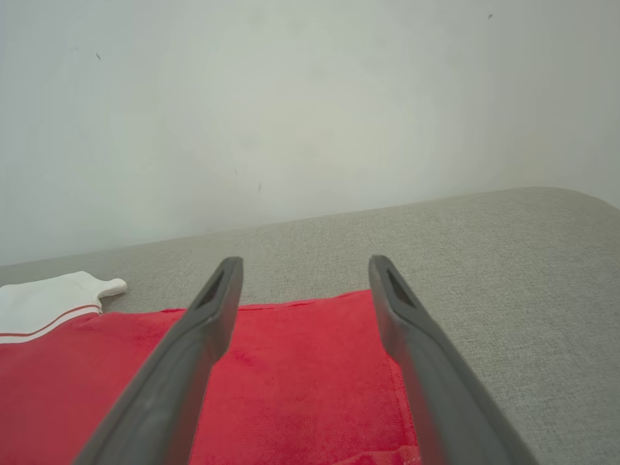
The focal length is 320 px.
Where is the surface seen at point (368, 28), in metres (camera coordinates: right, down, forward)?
(0.080, -0.280, 0.427)

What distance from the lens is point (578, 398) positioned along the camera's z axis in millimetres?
169

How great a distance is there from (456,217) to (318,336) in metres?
0.224

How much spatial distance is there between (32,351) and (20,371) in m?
0.020

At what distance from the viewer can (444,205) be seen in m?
0.390

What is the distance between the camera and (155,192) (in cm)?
55.3

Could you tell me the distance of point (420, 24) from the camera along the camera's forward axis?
0.421m

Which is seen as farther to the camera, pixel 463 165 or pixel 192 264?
pixel 463 165

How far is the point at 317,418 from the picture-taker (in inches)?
7.12

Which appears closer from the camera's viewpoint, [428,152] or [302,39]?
[302,39]

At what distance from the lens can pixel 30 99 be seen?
47.8 cm

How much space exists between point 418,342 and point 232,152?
49.4 centimetres

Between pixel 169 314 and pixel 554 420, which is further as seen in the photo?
pixel 169 314

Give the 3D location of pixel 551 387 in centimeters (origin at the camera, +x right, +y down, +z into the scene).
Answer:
(14.0, 9.0, 17.7)

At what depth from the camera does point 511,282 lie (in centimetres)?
25.1

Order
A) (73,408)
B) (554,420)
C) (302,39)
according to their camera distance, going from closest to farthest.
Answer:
(554,420), (73,408), (302,39)

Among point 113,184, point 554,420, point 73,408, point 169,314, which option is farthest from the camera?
point 113,184

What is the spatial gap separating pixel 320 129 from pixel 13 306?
438 mm

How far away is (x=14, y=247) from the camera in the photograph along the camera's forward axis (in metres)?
0.612

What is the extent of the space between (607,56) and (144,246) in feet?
2.276

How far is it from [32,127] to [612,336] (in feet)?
2.462

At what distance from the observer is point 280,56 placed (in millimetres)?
446

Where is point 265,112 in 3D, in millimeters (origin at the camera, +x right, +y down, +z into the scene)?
(-67, -185, 484)
